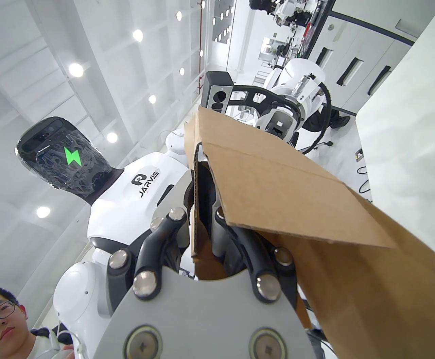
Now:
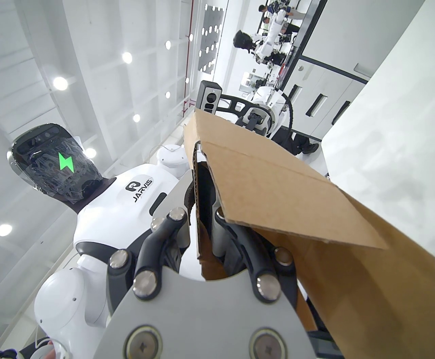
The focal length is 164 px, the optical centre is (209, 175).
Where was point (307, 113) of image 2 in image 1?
[338, 82]
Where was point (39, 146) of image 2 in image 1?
[45, 141]
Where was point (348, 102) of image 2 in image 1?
[389, 67]
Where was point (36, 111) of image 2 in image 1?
[58, 99]
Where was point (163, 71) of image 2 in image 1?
[176, 46]
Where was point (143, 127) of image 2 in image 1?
[159, 108]
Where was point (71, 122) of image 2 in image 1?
[91, 108]
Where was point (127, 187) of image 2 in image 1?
[133, 181]
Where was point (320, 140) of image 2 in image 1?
[354, 113]
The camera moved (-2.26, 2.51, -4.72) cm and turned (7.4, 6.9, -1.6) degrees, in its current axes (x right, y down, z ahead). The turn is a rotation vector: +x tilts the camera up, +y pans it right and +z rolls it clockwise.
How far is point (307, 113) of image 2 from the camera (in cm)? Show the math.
In image 1: (338, 82)
Lens distortion: too large to triangulate
Depth ≈ 82.6 cm
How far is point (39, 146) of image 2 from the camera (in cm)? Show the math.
In image 1: (45, 141)
Lens distortion: too large to triangulate
Depth ≈ 38.4 cm
